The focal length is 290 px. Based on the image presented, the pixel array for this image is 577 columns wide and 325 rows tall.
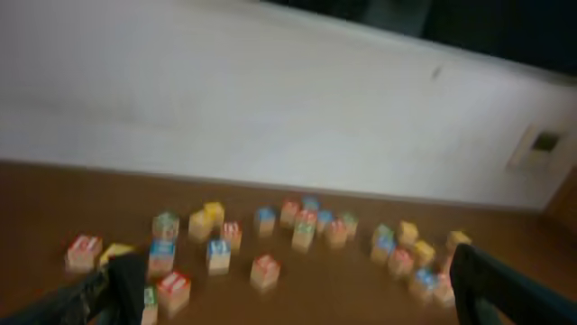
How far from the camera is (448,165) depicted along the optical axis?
0.797 meters

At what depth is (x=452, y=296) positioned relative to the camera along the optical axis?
1.578 ft

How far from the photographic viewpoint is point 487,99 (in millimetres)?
725

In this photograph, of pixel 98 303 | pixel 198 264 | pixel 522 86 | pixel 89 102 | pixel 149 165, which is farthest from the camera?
pixel 522 86

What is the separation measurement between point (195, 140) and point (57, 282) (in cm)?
34.7

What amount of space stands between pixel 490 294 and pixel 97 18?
650 mm

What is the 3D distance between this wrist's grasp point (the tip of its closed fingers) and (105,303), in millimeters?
51

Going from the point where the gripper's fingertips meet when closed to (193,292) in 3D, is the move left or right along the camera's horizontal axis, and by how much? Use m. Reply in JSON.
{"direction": "left", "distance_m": 0.129}

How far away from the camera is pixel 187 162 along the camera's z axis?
0.654 metres

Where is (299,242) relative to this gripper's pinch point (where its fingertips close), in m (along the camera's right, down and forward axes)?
(0.020, 0.110, 0.436)

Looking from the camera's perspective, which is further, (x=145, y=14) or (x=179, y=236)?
(x=145, y=14)

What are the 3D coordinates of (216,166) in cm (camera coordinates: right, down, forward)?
(-16.5, 0.8, 67.1)

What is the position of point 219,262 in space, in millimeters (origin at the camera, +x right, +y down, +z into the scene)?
(-104, 149, 438)

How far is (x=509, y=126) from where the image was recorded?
0.777 m

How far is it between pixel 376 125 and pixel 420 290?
37.2 cm

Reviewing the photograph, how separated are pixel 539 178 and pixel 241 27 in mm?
971

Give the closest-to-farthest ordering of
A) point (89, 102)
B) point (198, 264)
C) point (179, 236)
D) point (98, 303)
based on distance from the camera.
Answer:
point (98, 303) → point (198, 264) → point (179, 236) → point (89, 102)

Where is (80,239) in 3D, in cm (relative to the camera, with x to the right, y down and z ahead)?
(-28.5, 10.5, 39.7)

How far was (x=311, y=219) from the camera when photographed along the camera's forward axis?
0.567m

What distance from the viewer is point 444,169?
2.623ft

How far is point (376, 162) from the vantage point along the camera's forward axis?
0.748 m

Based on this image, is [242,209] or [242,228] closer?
[242,228]

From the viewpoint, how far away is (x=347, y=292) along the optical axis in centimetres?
45.9

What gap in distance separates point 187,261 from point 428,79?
2.069 ft

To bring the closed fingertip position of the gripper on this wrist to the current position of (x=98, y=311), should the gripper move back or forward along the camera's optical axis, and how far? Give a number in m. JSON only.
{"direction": "back", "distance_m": 0.022}

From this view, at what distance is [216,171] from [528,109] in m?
0.819
